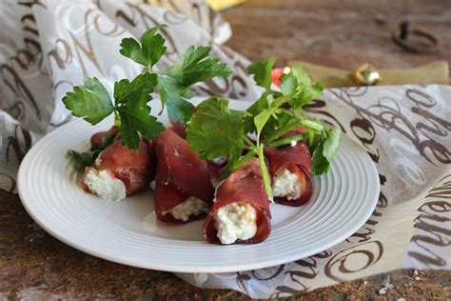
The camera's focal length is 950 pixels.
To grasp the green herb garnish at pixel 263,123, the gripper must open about eight centimetres.
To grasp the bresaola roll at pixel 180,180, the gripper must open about three centimetres.
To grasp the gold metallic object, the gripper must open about two centimetres.
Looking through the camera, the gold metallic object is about seventy-three centimetres away.
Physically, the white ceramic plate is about nineteen centimetres in length.
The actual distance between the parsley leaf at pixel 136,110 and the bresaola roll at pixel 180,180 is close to five centimetres.
